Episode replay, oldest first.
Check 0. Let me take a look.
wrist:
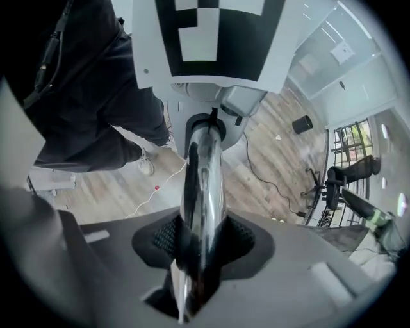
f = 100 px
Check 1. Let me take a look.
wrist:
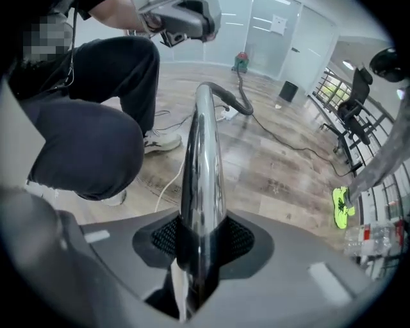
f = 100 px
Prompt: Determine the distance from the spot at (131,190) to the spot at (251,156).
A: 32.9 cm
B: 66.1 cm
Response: B

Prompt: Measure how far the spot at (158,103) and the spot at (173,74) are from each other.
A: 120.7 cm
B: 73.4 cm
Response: A

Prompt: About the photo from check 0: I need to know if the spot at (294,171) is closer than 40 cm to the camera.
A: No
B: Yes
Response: A

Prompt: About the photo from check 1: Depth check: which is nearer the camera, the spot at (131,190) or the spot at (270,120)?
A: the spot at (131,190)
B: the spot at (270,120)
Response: A

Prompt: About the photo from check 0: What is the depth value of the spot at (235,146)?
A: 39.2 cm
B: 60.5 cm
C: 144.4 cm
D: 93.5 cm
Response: D

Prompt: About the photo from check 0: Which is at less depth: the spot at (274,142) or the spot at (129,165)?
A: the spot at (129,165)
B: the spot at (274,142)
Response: A

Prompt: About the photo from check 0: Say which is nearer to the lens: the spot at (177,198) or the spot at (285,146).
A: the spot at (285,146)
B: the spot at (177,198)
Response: B

